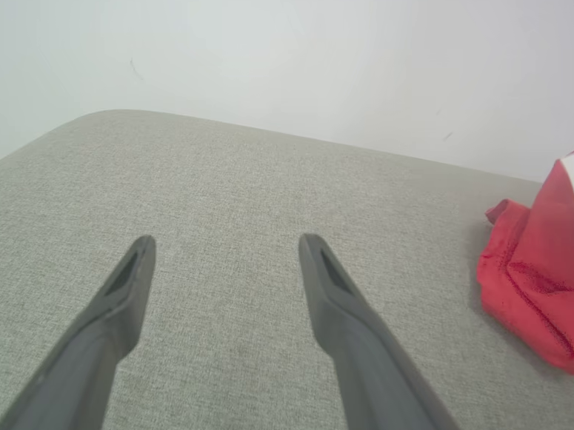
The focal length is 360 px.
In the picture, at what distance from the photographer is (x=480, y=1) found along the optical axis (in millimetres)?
596

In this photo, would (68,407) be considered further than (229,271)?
No

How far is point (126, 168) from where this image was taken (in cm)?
33.6

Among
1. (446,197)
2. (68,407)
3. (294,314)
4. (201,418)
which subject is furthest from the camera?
(446,197)

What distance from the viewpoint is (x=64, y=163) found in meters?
0.331

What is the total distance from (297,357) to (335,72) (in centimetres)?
54.7

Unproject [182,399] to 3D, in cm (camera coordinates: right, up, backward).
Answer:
(-5.4, -9.8, -17.8)

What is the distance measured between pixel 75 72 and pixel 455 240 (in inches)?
27.12

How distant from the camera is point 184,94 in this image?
656mm

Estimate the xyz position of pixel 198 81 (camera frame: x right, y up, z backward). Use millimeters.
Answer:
(-161, 243, -647)

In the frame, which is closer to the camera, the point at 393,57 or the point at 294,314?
the point at 294,314

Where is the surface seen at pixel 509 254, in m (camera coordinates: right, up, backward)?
(0.165, -0.030, -0.295)

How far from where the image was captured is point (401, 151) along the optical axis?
70.7 centimetres

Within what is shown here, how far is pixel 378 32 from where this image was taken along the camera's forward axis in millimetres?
615

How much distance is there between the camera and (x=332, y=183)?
375 millimetres

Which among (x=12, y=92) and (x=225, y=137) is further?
(x=12, y=92)

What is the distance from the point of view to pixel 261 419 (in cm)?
18.1

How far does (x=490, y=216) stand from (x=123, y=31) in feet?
2.046

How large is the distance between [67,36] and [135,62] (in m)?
0.133

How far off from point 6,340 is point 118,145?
10.07 inches

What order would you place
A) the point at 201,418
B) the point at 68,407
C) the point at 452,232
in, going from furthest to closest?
the point at 452,232
the point at 201,418
the point at 68,407

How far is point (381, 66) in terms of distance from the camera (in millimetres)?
639

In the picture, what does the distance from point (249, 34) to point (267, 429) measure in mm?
603
